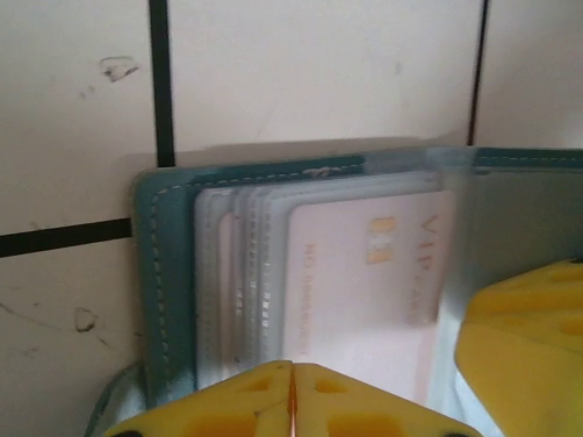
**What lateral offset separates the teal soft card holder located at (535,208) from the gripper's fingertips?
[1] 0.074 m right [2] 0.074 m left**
[1]

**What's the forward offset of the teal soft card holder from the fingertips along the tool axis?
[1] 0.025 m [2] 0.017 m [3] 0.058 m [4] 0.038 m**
[3]

